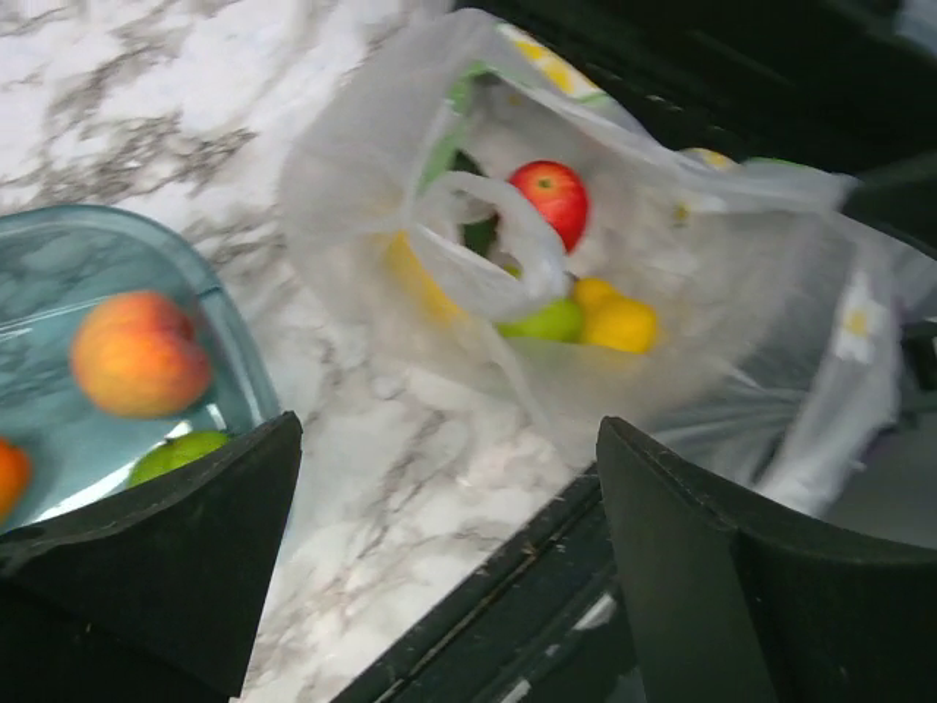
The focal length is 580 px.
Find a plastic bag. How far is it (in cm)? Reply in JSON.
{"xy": [404, 286], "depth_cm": 46.4}
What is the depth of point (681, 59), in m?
0.41
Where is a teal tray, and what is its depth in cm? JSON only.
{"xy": [69, 257], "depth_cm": 39.5}
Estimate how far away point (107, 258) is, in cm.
40.2
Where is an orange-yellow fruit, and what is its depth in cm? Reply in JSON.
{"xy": [141, 366], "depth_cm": 33.4}
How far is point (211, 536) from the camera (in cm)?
9.7
